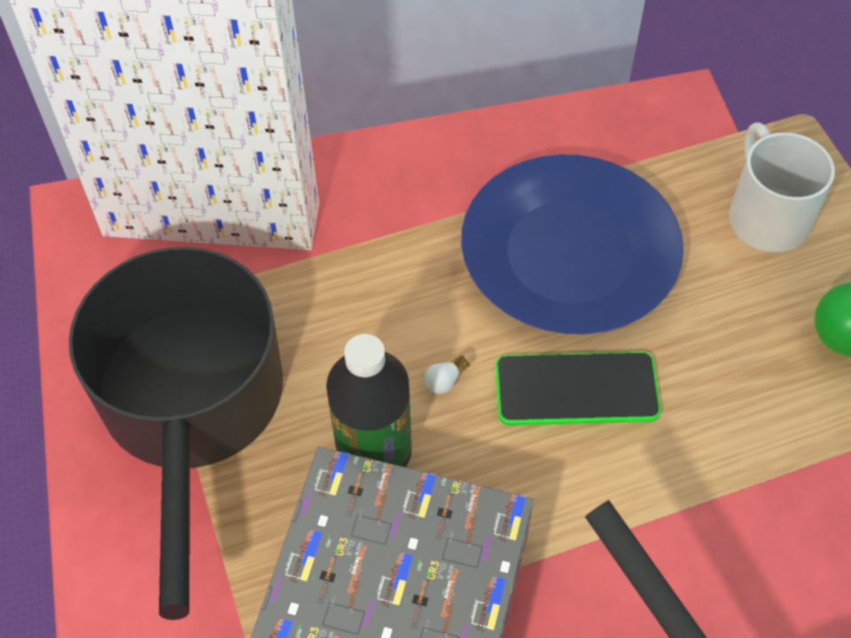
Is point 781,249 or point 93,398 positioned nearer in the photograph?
point 93,398

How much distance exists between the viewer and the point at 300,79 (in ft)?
3.40

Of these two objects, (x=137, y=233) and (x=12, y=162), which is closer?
(x=137, y=233)

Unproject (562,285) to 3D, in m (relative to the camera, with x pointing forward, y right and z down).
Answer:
(1.137, 0.128, -0.031)

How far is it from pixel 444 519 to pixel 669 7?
153.9cm

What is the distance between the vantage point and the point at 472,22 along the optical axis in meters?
1.45

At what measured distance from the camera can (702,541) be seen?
3.301 ft

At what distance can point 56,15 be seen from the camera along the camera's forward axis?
93.0 cm

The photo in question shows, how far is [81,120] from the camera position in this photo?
103.3 cm

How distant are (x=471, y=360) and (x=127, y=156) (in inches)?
14.00

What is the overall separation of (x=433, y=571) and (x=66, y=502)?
33.4 centimetres

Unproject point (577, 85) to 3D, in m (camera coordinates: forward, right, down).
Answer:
(1.585, 0.199, -0.305)

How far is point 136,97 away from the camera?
39.43 inches

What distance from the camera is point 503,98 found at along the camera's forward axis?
1.57 metres

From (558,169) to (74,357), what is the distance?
0.50m

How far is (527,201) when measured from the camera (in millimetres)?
1186

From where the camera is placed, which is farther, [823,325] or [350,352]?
[823,325]
